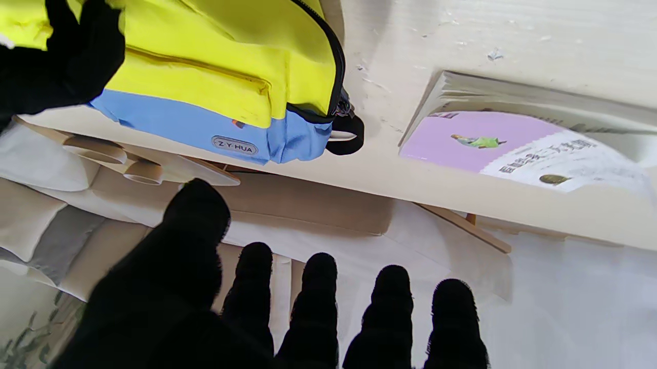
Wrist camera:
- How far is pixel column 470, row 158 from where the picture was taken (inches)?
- 13.7 inches
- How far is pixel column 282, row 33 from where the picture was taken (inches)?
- 8.1 inches
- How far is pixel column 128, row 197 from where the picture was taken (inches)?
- 30.4 inches
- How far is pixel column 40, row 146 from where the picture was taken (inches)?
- 32.4 inches
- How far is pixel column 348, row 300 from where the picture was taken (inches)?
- 21.7 inches
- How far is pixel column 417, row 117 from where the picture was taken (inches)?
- 12.0 inches
